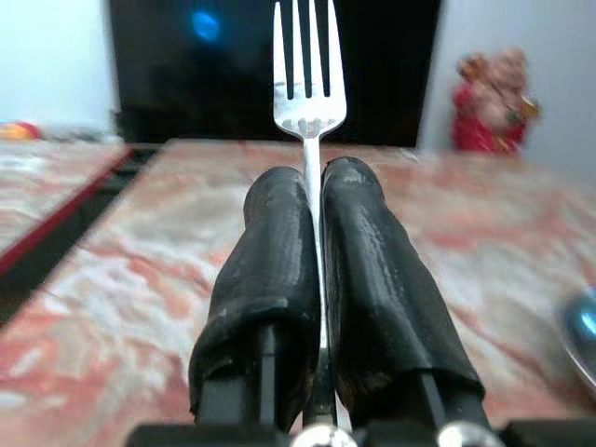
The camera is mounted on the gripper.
Seen from the camera, point (588,232) lies at a depth of 50 cm.
Seen from the camera, point (472,399) lies at a depth of 7 cm.
The picture puts point (215,228) at a depth of 45 cm.
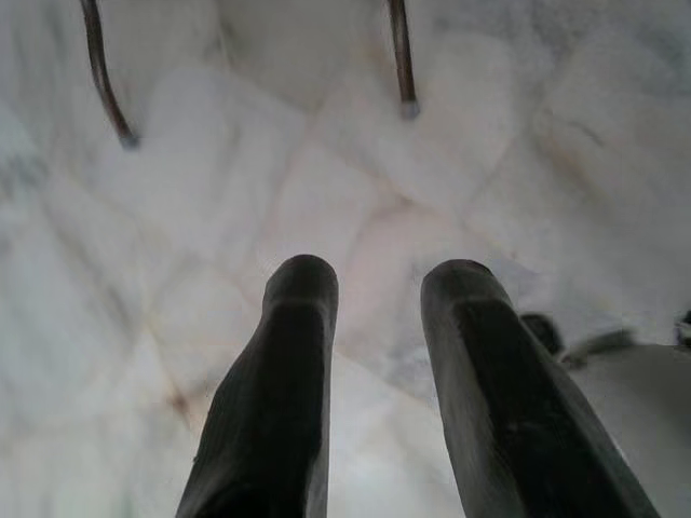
Seen from the camera, point (360,231) lies at a depth of 65 cm.
Seen from the camera, point (517,257) lies at a depth of 60 cm.
The picture puts point (550,323) at a depth of 59 cm.
